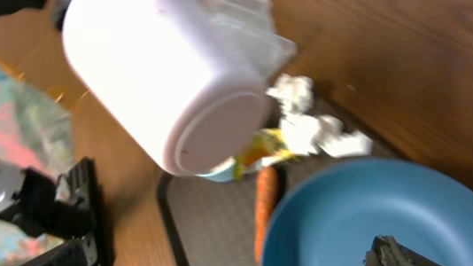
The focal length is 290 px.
**What side-to-side motion aligns the claw with the dark blue plate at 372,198? Use a full sentence.**
The side offset from the fingertips to the dark blue plate works out to 0.16 metres to the right.

**how far from the carrot are the gripper tips right now
Use a full sentence.**
The distance separating the carrot from the fingertips is 0.28 metres.

**Forward distance along the gripper's axis, fingertips to the dark blue plate? Use a full sentence.**
Ignoring sideways offset, the dark blue plate is ahead of the fingertips along the approach axis by 0.18 metres.

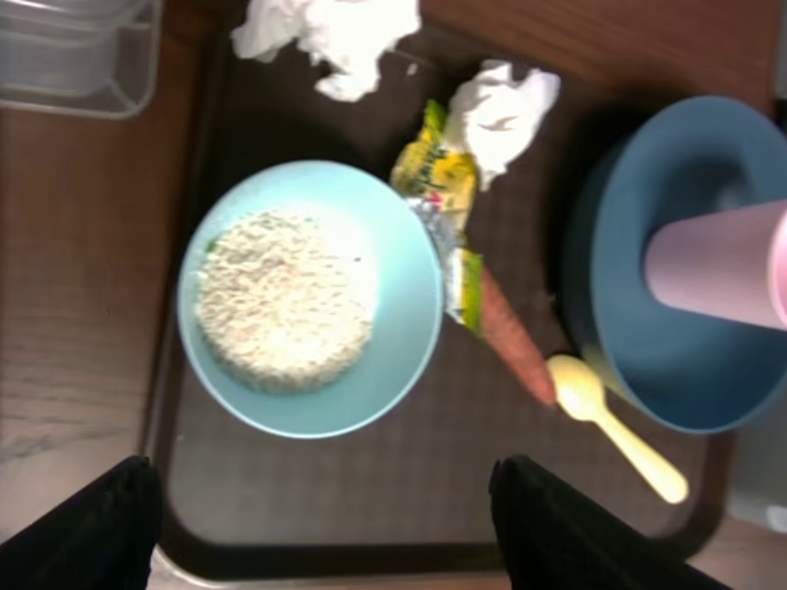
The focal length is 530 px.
**What side-to-side motion aligns the claw with the dark blue plate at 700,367? Use a full sentence.**
The side offset from the fingertips to the dark blue plate works out to 0.26 metres to the right.

**how far from the cup are the gripper tips right now
Use a full sentence.**
The distance separating the cup from the fingertips is 0.30 metres.

**Forward distance along the gripper's axis, fingertips to the bowl at 322,187? Use a full sentence.**
Ignoring sideways offset, the bowl at 322,187 is ahead of the fingertips along the approach axis by 0.17 metres.

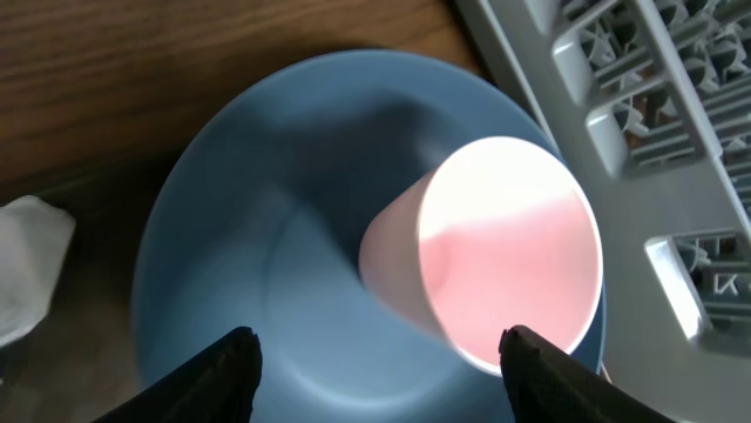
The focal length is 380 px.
**how far from the dark blue plate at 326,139 are the gripper tips right now
Use a full sentence.**
The distance separating the dark blue plate from the fingertips is 0.11 metres.

